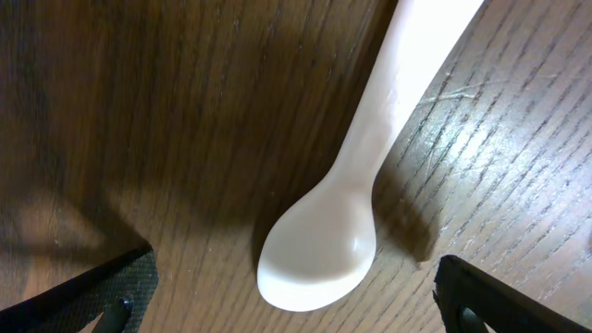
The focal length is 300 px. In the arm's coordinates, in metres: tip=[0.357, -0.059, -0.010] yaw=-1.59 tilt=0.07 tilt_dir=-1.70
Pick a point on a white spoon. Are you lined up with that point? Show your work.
White spoon: pixel (319, 248)
Where the gripper would land: (292, 275)
Gap right in the picture ~ 0.008 m
Gap up in the picture ~ 0.012 m
Picture right, in the arm's axes = (cos(yaw), sin(yaw)) = (cos(-1.59), sin(-1.59)) = (-0.019, -1.000)
Picture up, in the arm's axes = (-sin(yaw), cos(yaw)) = (1.000, -0.019)
Move = gap right * picture right + gap up * picture up = 0.008 * (-0.019, -1.000) + 0.012 * (1.000, -0.019) = (0.012, -0.008) m
New position = tip + move = (0.357, -0.059) + (0.012, -0.008) = (0.369, -0.067) m
Distance to move = sqrt(0.012**2 + (-0.008)**2) = 0.014 m
Lined up (within 0.02 m)? 0.014 < 0.02, so yes
